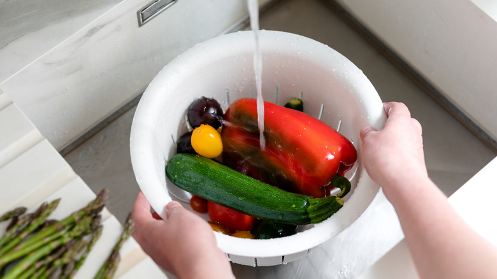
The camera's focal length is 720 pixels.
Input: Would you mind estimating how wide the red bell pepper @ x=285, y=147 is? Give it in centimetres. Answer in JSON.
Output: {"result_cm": 7.7}
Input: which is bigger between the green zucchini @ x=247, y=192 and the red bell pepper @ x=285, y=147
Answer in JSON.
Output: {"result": "green zucchini"}
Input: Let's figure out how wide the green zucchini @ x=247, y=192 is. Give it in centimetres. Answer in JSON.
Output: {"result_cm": 3.3}
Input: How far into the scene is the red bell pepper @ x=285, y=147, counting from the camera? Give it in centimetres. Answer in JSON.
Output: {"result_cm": 70.8}
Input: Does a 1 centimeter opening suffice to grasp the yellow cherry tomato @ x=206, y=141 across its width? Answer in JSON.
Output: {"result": false}
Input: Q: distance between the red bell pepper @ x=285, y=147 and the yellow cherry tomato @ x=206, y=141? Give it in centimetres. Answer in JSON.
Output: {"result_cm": 8.0}
